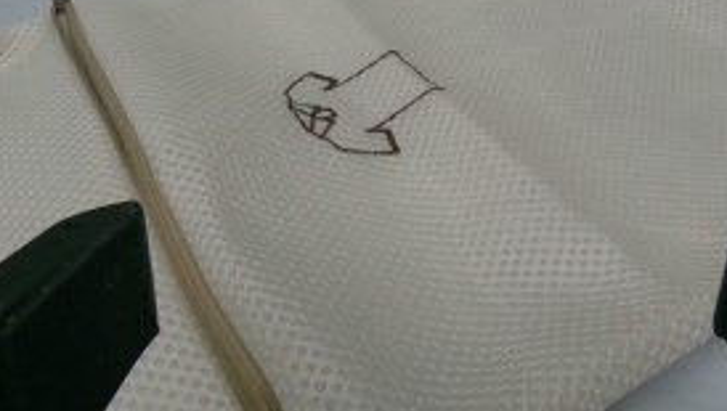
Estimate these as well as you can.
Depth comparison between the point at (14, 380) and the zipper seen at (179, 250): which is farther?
The zipper seen at (179, 250)

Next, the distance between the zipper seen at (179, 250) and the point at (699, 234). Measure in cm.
17.2cm

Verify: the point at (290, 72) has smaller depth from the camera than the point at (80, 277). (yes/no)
No

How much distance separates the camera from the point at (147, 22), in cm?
28.5cm

